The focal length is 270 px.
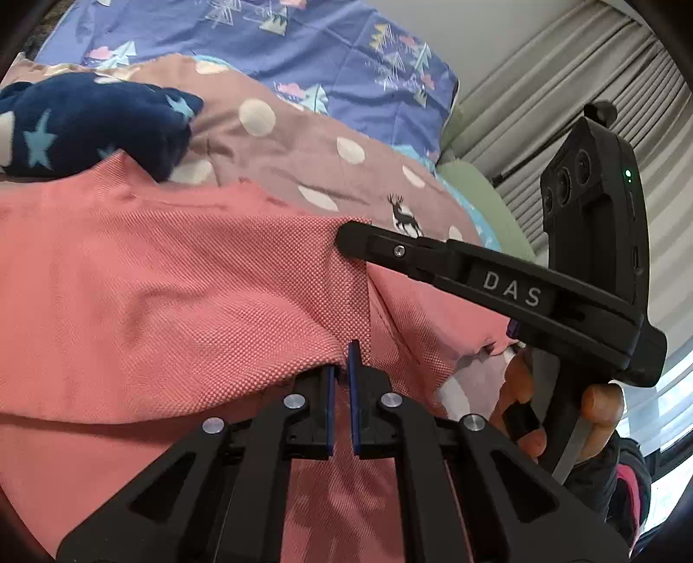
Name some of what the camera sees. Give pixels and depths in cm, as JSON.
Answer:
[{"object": "pink long-sleeved shirt", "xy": [151, 282], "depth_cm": 11.8}, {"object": "green pillow", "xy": [481, 195], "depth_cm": 91.3}, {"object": "dotted brown bedspread", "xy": [302, 138], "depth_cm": 41.9}]

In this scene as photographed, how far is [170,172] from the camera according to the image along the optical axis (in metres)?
0.212

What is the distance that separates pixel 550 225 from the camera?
119 mm

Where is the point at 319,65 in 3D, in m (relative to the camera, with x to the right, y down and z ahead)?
(-0.073, -0.655, 0.606)

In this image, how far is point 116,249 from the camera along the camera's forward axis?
4.62 inches

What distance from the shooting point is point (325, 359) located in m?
0.107

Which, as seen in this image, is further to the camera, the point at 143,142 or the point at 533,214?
the point at 533,214

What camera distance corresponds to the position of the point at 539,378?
9.8cm

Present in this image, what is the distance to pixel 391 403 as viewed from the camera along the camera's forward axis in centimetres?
8.0

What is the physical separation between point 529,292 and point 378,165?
1.694ft

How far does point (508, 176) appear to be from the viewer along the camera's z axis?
0.963 metres

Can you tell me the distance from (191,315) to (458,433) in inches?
4.97

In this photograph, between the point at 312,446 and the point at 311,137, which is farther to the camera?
the point at 311,137

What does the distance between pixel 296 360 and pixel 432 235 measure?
19.67 inches

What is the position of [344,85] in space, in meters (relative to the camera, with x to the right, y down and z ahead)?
(0.001, -0.619, 0.675)

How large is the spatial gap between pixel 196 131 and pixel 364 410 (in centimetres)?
40.2

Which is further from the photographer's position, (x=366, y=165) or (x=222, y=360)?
(x=366, y=165)

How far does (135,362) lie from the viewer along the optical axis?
0.095m
